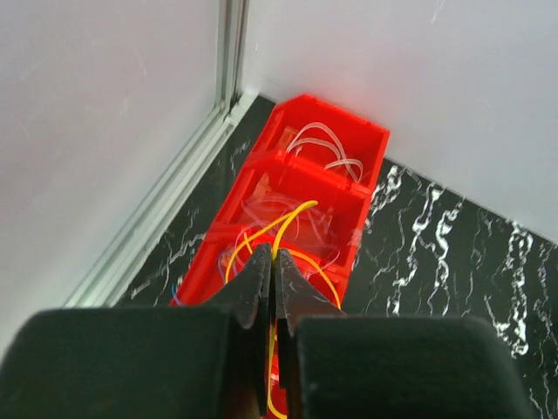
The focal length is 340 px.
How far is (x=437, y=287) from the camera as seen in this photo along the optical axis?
0.501m

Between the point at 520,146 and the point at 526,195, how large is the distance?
106mm

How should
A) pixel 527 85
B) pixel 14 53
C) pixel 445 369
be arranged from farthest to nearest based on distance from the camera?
pixel 527 85
pixel 14 53
pixel 445 369

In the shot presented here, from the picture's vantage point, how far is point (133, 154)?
422 millimetres

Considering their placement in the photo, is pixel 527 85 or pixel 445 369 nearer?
pixel 445 369

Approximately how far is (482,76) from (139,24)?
385 mm

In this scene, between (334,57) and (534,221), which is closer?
(334,57)

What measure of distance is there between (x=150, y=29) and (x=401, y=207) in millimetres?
426

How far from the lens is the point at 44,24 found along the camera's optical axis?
228mm

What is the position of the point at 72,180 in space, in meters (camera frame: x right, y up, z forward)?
(-0.206, 0.032, 0.334)

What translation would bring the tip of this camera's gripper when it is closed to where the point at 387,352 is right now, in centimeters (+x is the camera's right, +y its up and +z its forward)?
(1.3, 0.5, -11.5)

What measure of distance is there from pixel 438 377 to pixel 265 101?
59.2 cm

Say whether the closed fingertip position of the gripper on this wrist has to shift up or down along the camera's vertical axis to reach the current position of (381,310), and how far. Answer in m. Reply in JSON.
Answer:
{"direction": "down", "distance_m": 0.116}

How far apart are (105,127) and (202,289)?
211 mm

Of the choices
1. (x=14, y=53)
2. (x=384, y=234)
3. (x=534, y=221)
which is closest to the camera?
(x=14, y=53)

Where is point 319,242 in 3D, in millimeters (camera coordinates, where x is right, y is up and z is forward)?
(56, -42, 485)

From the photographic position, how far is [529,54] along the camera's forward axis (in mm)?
365

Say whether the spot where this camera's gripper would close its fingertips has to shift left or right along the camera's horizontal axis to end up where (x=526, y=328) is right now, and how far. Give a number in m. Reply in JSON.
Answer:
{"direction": "right", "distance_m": 0.026}

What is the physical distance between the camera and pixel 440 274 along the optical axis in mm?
511

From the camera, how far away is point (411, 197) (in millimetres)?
559

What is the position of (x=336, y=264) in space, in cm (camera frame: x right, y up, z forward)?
(6.6, -6.2, 40.2)

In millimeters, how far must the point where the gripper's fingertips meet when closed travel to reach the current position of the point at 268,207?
339

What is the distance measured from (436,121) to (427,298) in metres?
0.255

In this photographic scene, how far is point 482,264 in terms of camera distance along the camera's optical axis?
1.744 ft

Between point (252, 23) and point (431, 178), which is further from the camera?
point (431, 178)

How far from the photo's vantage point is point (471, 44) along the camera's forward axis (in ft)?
1.245

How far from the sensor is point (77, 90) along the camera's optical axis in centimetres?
28.3
